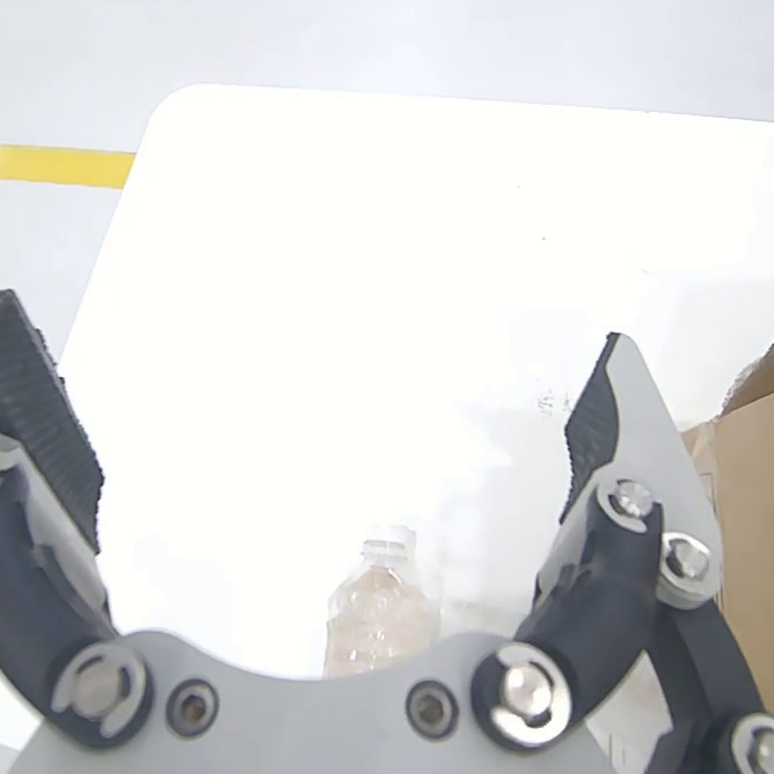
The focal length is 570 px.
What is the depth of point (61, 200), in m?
1.312
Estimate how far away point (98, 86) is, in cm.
142.2
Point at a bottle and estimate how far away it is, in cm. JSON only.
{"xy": [382, 619], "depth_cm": 37.0}
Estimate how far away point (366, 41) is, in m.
1.356
